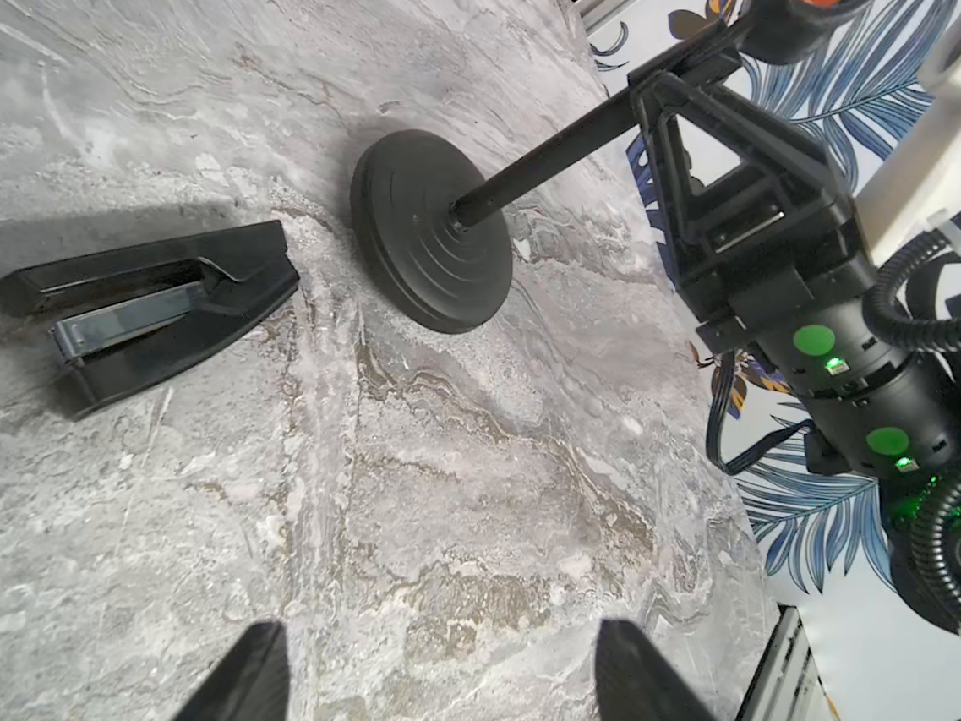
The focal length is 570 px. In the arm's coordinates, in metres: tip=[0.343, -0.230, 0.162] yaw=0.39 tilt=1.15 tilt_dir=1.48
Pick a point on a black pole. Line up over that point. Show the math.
Black pole: pixel (608, 119)
Spot straight below the gripper: (126, 652)
Offset right in the image ≈ 0.113 m
Offset up in the image ≈ 0.204 m
Image right, in the arm's axes = (cos(yaw), sin(yaw)) = (cos(0.39), sin(0.39)) = (0.925, 0.380)
Image up, in the arm's axes = (-sin(yaw), cos(yaw)) = (-0.380, 0.925)
Move = offset right × image right + offset up × image up = 0.113 × (0.925, 0.380) + 0.204 × (-0.380, 0.925) = (0.027, 0.232) m
New position = tip + move = (0.343, -0.230) + (0.027, 0.232) = (0.370, 0.002) m
Distance to move = √(0.027² + 0.232²) = 0.234 m
Already lined up (within 0.02 m)? 0.234 ≥ 0.02, so no
